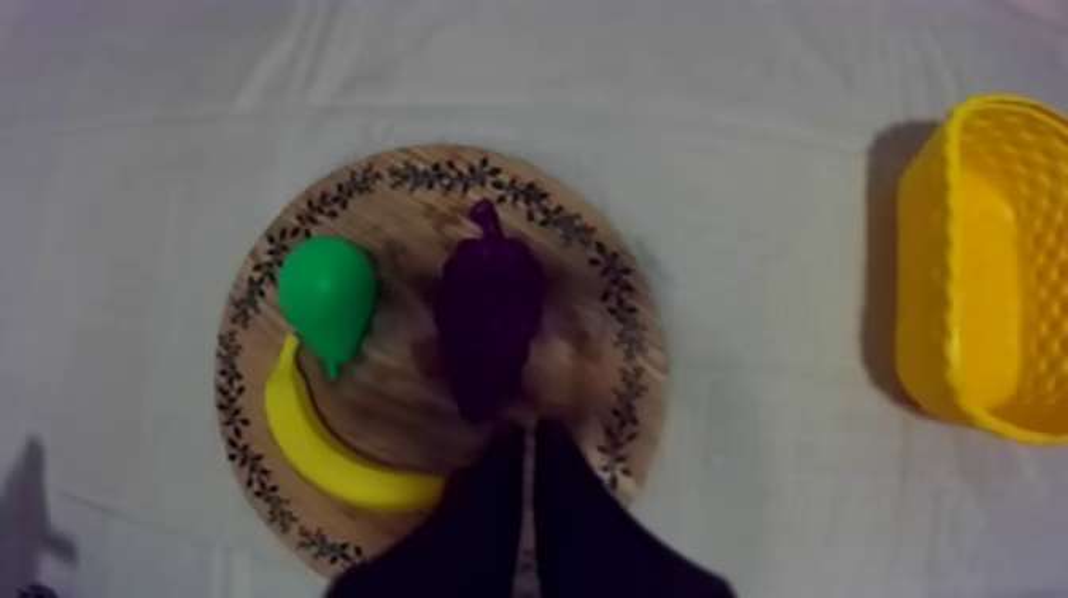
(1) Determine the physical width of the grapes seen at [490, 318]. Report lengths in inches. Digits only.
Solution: 2.6
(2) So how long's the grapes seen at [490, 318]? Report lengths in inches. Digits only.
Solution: 4.3
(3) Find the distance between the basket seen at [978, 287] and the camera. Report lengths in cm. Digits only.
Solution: 38.9
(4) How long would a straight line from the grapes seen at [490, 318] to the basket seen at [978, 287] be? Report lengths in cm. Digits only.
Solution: 36.2
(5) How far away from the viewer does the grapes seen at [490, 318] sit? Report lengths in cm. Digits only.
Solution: 34.5
